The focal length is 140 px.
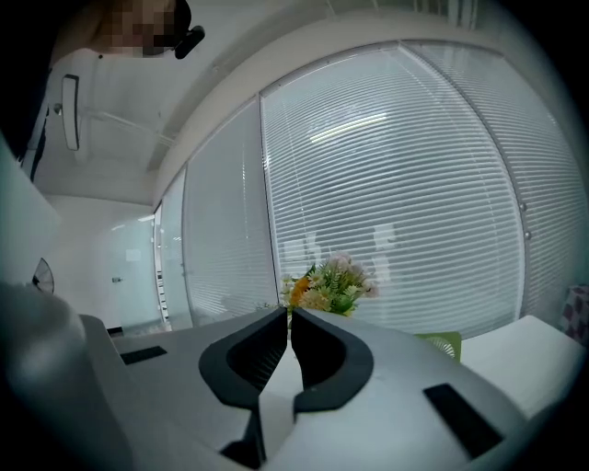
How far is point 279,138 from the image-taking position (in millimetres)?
616

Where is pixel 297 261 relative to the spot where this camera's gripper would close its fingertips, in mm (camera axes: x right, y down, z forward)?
(21, 51, 453)

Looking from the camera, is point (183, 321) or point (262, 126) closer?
point (262, 126)

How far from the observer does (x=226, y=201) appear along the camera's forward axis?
0.785 m

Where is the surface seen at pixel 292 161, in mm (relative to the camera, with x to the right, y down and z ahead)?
(-10, -336, 578)

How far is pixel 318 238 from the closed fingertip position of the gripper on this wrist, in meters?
0.428

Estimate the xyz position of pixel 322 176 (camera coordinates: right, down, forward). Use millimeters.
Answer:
(111, -236, 514)

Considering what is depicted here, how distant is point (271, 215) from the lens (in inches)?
24.61

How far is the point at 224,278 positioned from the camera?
0.782 metres

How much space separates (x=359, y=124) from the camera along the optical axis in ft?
1.427

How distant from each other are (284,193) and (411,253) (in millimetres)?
535

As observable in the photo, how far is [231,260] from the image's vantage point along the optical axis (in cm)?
75.2

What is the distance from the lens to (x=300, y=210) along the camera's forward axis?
0.558m

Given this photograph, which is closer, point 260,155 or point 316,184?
point 316,184

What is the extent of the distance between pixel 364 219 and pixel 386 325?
1.269 feet

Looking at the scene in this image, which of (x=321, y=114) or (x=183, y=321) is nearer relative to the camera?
(x=321, y=114)

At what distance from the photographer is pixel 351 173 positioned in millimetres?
462

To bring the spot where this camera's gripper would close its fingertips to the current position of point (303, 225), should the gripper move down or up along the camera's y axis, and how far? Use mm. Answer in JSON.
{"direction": "up", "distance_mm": 94}

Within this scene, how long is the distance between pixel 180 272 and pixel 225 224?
87.9 centimetres

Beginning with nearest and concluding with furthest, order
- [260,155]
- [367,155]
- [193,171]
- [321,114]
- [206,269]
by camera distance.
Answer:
1. [367,155]
2. [321,114]
3. [260,155]
4. [206,269]
5. [193,171]

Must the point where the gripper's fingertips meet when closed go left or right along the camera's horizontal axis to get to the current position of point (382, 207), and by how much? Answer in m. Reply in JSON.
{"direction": "right", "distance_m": 0.301}

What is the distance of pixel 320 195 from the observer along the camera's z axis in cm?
51.8

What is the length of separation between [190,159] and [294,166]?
4.149ft

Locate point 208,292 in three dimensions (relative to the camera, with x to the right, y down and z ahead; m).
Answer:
(-0.624, 0.413, 0.873)

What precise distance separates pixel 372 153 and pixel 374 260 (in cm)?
38.5

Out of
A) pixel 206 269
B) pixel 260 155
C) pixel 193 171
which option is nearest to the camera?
pixel 260 155

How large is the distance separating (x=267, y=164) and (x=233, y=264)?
573 millimetres
